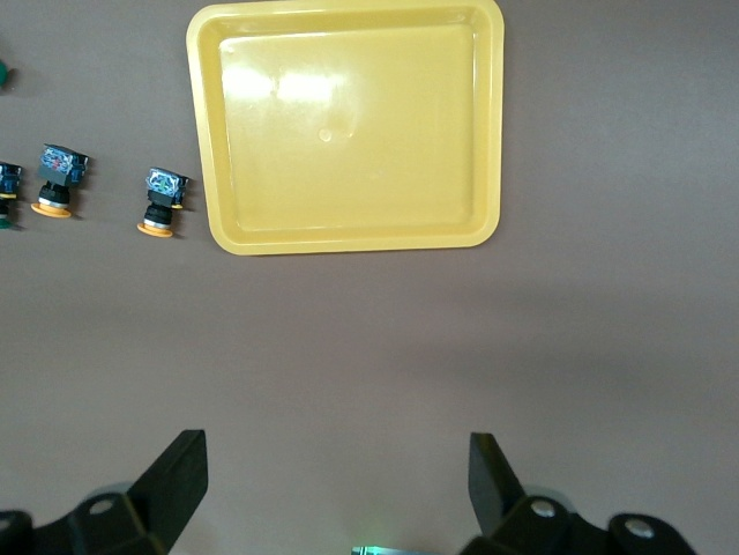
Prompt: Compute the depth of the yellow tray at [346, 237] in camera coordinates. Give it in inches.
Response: About 20.6 in

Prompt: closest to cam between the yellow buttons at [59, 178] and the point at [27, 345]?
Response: The yellow buttons at [59, 178]

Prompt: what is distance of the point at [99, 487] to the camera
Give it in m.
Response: About 0.645 m

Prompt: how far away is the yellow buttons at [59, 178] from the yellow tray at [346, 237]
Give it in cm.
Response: About 33.9 cm

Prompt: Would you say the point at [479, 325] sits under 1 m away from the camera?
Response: Yes

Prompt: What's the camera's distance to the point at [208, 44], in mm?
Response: About 483 mm

